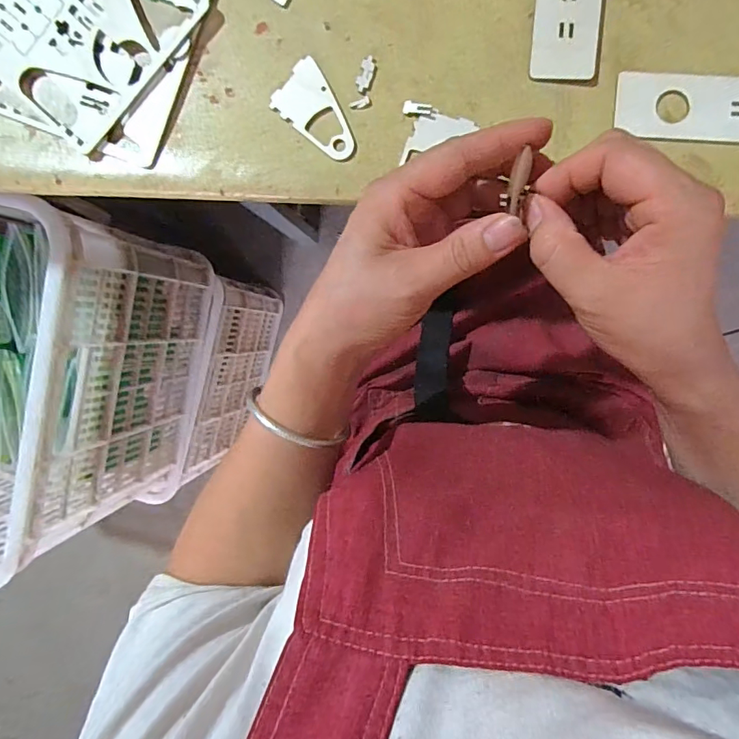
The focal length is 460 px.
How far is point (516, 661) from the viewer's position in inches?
6.91

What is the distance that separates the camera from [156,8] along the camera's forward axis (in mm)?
362

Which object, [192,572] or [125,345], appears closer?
[192,572]

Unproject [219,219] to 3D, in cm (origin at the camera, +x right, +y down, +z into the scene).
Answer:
(-33.5, -34.4, 110.7)

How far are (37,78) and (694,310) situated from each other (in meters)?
0.475

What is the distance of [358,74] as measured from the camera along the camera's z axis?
0.342m

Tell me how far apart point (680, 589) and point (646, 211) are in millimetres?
163

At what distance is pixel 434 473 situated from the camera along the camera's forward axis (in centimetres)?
26.4

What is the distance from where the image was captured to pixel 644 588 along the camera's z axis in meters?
0.188

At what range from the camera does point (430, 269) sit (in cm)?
23.3

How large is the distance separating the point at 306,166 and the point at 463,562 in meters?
0.290

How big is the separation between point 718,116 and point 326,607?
15.90 inches

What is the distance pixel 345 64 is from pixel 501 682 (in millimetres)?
387

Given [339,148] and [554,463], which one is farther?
[339,148]

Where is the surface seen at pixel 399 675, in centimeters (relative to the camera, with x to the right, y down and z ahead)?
(1.2, 11.6, 17.6)

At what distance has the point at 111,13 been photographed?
0.364m

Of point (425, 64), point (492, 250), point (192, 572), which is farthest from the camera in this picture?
point (425, 64)

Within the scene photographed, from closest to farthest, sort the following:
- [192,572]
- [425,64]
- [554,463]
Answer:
[554,463]
[192,572]
[425,64]

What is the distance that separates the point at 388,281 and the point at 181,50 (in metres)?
0.266

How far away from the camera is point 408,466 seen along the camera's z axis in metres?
0.267

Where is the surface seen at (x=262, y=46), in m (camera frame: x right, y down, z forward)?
(-0.076, -0.238, 0.353)

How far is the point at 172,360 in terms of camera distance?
77.8cm

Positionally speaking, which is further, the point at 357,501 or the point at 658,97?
the point at 658,97
